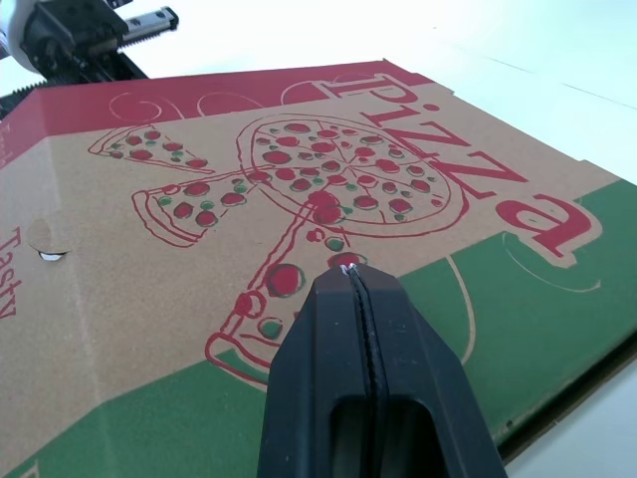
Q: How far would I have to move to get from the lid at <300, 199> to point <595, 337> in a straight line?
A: 11 cm
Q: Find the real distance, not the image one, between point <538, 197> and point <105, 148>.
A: 18 cm
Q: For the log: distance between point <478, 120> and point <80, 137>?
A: 20 cm
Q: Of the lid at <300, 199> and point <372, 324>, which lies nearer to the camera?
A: point <372, 324>
